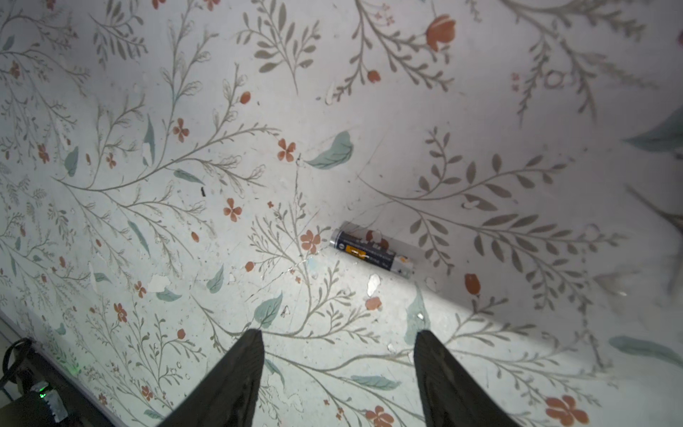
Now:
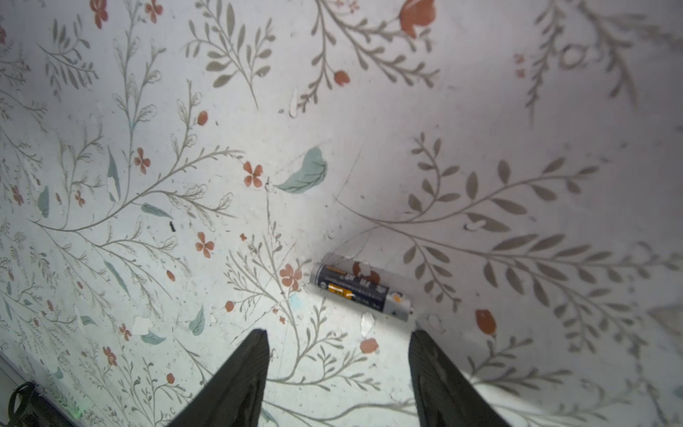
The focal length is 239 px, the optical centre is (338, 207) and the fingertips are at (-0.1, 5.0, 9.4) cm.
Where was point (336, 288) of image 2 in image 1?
[352, 249]
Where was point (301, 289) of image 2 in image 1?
[318, 253]
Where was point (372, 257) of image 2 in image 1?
[384, 226]
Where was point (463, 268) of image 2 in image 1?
[458, 239]
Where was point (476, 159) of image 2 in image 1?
[476, 152]
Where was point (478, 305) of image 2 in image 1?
[467, 270]
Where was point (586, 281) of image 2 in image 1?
[551, 252]
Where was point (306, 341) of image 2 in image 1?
[317, 299]
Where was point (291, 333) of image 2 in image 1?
[304, 292]
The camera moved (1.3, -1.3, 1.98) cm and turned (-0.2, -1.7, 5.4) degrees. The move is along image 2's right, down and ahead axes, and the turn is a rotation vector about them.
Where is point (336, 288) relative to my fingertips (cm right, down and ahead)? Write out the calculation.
In image 1: (352, 249)
Lens distortion: small
Without the rotation = (352, 249) rotated by (0.2, 1.7, -5.4) degrees = (363, 246)
Parallax in y = 246 - 288 = -42 px
Pixels from centre = 246 - 207 = 39 px
Depth = (focal length * move down - pixels from centre * move ahead) / parallax = (239 * (-1.3) - 39 * 1.98) / (-42) = (-310.7 - 77.22) / (-42) = -387.92 / (-42) = 9.2 cm
Right of the camera ≈ -0.1 cm
Down from the camera ≈ 2.9 cm
Offset = (right, down, depth) - fingertips = (-0.1, 2.9, 9.2) - (-0.1, 5.0, 9.4) = (0.0, -2.1, -0.2) cm
Between the fingers? no
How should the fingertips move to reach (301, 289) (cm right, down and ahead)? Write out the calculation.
In image 1: (318, 253)
Lens distortion: small
Without the rotation = (318, 253) rotated by (0.2, 1.7, -5.4) degrees = (329, 253)
Parallax in y = 253 - 289 = -36 px
Pixels from centre = 253 - 207 = 46 px
Depth = (focal length * move down - pixels from centre * move ahead) / parallax = (239 * (-1.3) - 46 * 1.98) / (-36) = (-310.7 - 91.08) / (-36) = -401.78 / (-36) = 11.2 cm
Right of the camera ≈ -1.8 cm
Down from the camera ≈ 3.6 cm
Offset = (right, down, depth) - fingertips = (-1.8, 3.6, 11.2) - (-0.1, 5.0, 9.4) = (-1.7, -1.4, 1.8) cm
Between the fingers? no
